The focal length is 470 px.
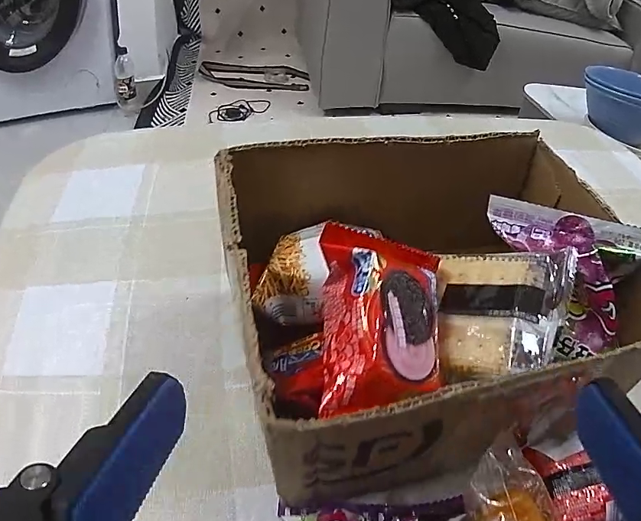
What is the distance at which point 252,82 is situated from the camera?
6.430 feet

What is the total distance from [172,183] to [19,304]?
20.2 cm

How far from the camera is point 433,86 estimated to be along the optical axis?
159.3 centimetres

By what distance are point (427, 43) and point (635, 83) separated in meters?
0.812

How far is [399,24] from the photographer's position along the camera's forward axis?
4.601 ft

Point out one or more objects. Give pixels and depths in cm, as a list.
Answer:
- cardboard box (470, 444): 22.3 cm

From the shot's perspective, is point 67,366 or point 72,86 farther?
point 72,86

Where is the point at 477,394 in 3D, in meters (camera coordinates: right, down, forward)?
(0.062, 0.054, 0.176)

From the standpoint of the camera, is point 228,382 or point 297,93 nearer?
point 228,382

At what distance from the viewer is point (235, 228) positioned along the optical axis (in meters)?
0.250

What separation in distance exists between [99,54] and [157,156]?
152.3cm

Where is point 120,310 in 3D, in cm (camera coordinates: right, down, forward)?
(-15.6, 3.9, 34.3)

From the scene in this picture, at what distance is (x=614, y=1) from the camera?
171.7 cm

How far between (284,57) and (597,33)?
1536 millimetres

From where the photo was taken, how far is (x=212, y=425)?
0.280 meters

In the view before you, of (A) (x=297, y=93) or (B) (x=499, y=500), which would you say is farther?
(A) (x=297, y=93)

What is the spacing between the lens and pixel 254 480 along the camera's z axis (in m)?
0.254

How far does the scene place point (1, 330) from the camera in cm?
31.4
